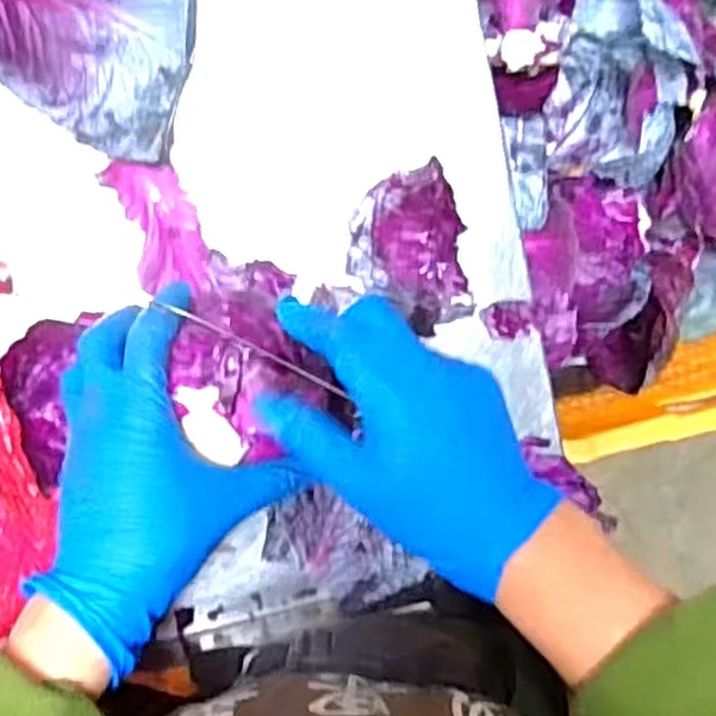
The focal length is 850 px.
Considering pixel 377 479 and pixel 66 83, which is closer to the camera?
pixel 377 479

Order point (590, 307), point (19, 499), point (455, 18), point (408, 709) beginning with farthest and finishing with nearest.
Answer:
point (590, 307) → point (455, 18) → point (19, 499) → point (408, 709)

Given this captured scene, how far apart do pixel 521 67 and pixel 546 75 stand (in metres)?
0.027

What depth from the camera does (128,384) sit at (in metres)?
0.399

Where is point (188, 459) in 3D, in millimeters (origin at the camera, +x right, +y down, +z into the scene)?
(-80, 48, 396)

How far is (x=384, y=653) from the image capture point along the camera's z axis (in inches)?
15.99

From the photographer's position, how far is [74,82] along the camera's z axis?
476 mm

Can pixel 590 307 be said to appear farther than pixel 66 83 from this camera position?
Yes

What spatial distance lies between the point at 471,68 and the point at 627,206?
1.189 ft

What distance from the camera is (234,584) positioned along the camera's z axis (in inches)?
21.02

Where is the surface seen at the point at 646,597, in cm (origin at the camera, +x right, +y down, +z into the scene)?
(11.9, 10.0, 37.2)

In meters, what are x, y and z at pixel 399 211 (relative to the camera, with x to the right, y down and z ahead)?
(0.024, -0.089, 0.516)

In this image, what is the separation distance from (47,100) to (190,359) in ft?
0.601

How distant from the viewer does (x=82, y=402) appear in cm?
40.7

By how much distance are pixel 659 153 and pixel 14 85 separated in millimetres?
582

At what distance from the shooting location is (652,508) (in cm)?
147.7

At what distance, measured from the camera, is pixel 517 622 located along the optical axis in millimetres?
374

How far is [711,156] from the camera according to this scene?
85.2 cm

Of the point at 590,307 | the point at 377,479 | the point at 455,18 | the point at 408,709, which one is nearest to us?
the point at 408,709

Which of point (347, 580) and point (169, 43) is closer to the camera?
point (169, 43)

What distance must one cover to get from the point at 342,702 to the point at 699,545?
135.6 cm

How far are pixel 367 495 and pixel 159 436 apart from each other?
101mm

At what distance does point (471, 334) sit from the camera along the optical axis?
533 millimetres
